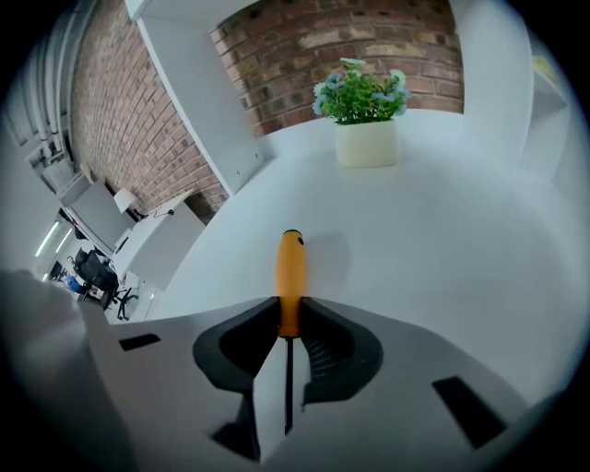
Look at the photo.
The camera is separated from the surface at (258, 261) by 16 centimetres.
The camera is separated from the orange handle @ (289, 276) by 11 centimetres.
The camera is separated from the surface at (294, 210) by 20 centimetres.
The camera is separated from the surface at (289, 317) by 10 centimetres.
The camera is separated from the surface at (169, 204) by 73 centimetres.
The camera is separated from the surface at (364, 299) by 10 centimetres.
